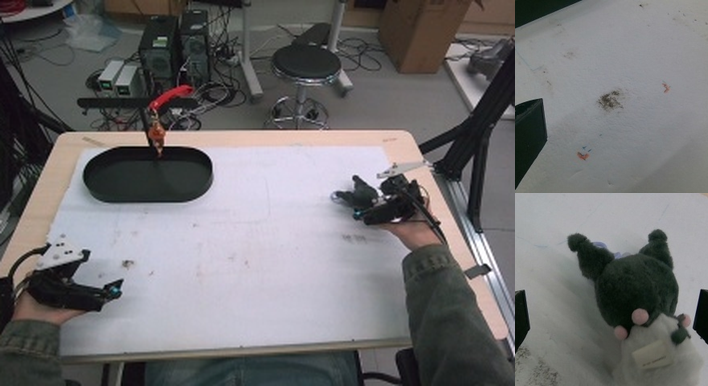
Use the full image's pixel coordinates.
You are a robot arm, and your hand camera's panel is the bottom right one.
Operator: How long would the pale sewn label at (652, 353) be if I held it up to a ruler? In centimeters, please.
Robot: 2
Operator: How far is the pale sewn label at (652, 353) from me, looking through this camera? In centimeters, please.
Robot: 10
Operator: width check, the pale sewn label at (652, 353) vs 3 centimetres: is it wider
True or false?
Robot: False.
